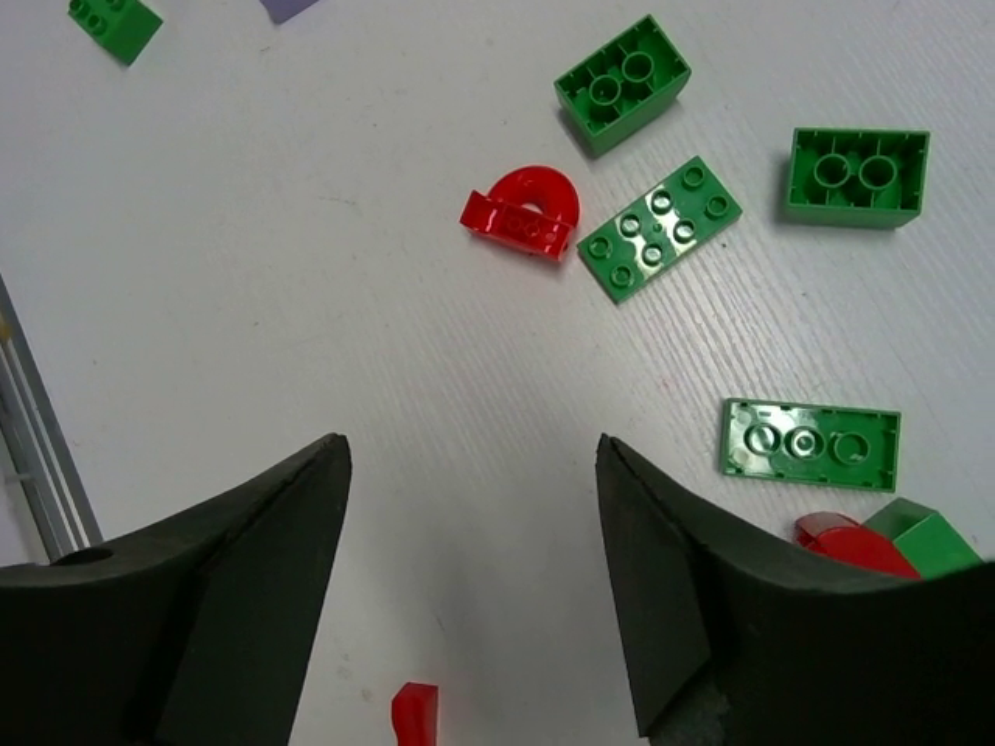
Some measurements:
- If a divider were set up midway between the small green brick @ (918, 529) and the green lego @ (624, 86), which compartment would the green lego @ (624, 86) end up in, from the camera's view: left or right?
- Left
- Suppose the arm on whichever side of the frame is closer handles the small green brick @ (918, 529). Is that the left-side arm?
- No
